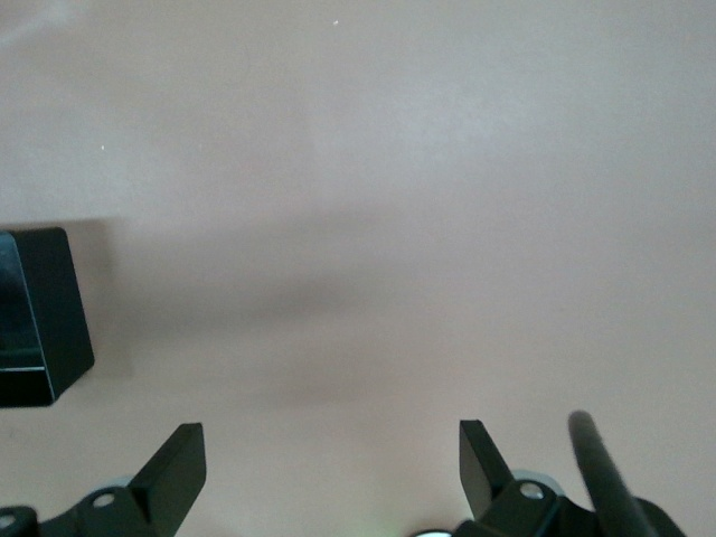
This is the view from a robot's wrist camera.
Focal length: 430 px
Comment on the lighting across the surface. The light is soft and uneven, with faint glare and blurry shadows on the surface.
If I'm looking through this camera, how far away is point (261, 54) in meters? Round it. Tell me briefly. Roughly 0.56 m from the viewpoint.
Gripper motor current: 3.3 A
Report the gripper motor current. The gripper motor current is 3.3 A.
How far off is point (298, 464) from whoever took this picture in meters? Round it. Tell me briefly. 0.71 m from the camera.
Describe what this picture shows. A black, box-like open object sits at the left edge of a plain greyish-beige surface, with dark gripper fingers reaching in from the bottom of the view.
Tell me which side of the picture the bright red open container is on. The open container is black rather than red, and it is at the left edge.
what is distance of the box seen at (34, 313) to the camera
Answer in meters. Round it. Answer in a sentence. Its depth is about 0.55 m.
